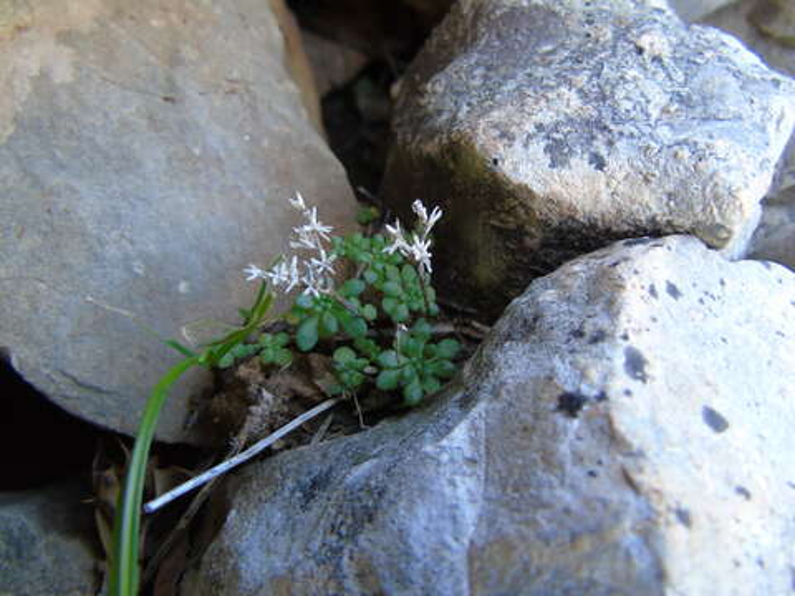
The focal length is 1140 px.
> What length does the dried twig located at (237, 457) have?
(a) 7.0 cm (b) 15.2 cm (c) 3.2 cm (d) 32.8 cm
(a) 7.0 cm
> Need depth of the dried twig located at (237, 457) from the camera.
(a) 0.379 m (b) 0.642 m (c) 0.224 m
(a) 0.379 m
